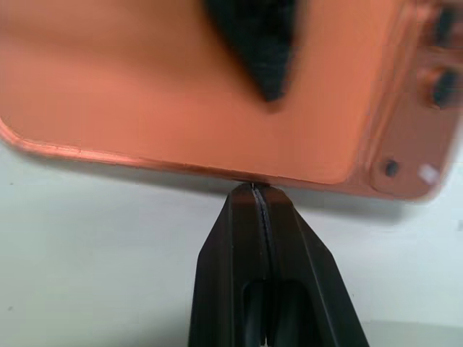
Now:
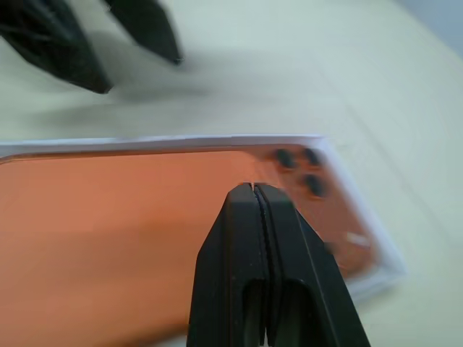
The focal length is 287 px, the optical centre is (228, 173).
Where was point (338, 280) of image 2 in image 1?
on the gripper
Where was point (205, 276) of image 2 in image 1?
on the gripper
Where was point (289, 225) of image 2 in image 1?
on the gripper
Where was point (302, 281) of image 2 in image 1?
on the gripper
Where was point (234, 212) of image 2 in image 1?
on the gripper
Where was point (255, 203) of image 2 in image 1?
on the gripper
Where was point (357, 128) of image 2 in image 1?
out of view
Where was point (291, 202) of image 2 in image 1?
on the gripper
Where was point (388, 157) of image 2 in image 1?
out of view
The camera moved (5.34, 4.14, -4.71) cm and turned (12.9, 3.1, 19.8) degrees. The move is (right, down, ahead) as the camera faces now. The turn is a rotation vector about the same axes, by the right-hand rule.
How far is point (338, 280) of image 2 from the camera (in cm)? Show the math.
Match in image 1: it moves with the camera, so can't triangulate
Depth ≈ 6.0 cm
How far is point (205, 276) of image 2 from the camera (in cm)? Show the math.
Match in image 1: it moves with the camera, so can't triangulate
Depth ≈ 6.0 cm
